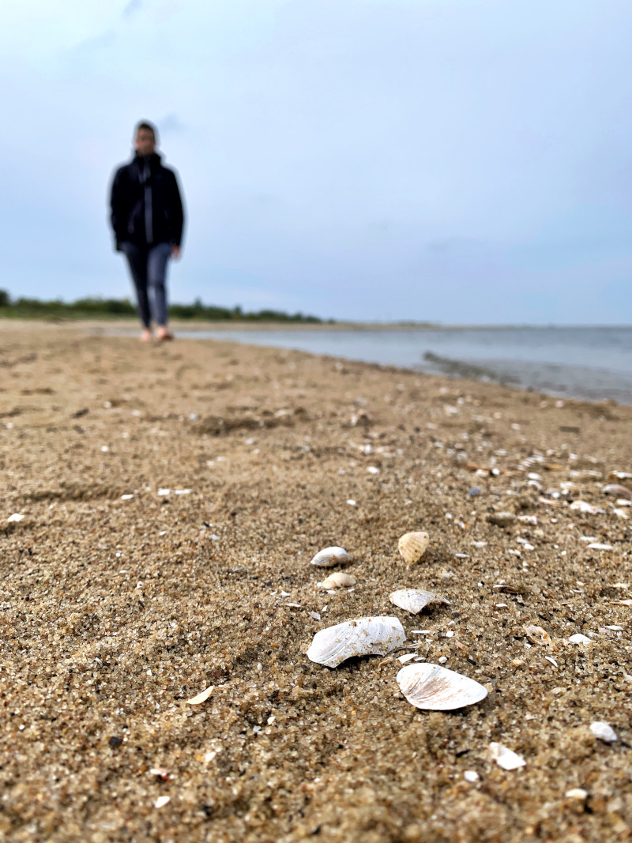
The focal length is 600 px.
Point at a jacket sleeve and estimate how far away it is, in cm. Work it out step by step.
Pixel: (117, 209)
Edges: (116, 171), (118, 250)
Size in the image = √((118 - 116)² + (250 - 171)²) = 79 px
Actual size ≈ 62.6 cm
Distance from the camera = focal length · actual size / size in the image = 600 · 62.6 / 79 = 475.4 cm
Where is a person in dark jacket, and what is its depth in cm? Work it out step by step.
Pixel: (148, 227)
Edges: (141, 122), (158, 338)
Size in the image = √((158 - 141)² + (338 - 122)²) = 217 px
Actual size ≈ 170.3 cm
Distance from the camera = focal length · actual size / size in the image = 600 · 170.3 / 217 = 470.9 cm
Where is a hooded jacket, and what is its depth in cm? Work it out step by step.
Pixel: (146, 203)
Edges: (140, 155), (151, 246)
Size in the image = √((151 - 140)² + (246 - 155)²) = 92 px
Actual size ≈ 72.0 cm
Distance from the camera = focal length · actual size / size in the image = 600 · 72.0 / 92 = 469.6 cm
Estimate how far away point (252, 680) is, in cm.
141.6
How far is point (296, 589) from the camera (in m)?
1.60
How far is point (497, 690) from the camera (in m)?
1.38
